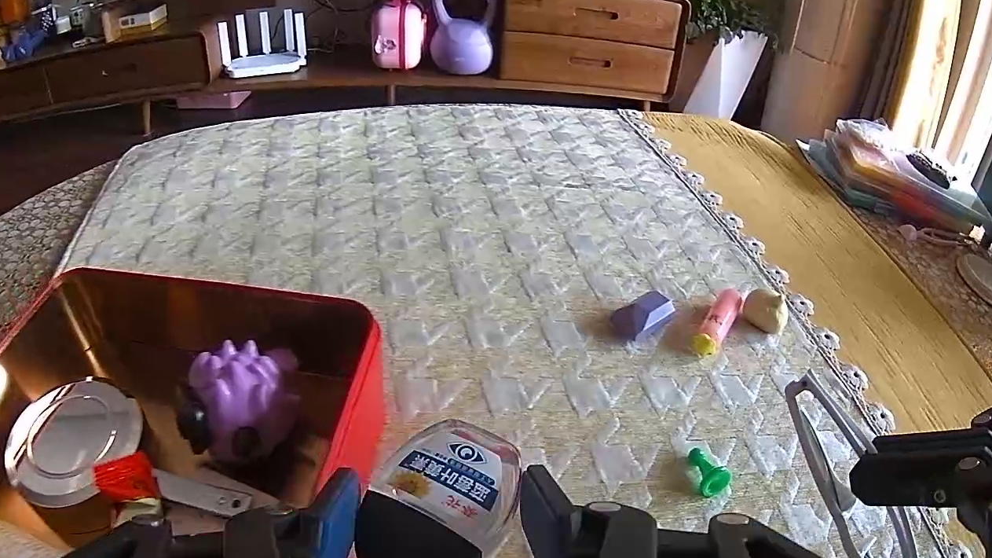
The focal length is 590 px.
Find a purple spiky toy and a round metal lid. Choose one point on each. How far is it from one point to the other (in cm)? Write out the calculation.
Purple spiky toy: at (242, 399), depth: about 22.7 cm
Round metal lid: at (72, 438), depth: about 22.8 cm
Offset in the image plane: about 9.0 cm
Depth offset = 22.8 - 22.7 = 0.1 cm
Straight-line distance = sqrt(offset in the image plane^2 + depth offset^2) = sqrt(9.0^2 + 0.1^2) = 9.0 cm
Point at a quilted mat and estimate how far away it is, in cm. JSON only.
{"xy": [446, 225], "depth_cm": 40.7}
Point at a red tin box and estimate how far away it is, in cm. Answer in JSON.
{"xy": [359, 383], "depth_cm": 22.3}
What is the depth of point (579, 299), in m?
0.354
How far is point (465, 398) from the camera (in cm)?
29.6
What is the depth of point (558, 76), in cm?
150.1
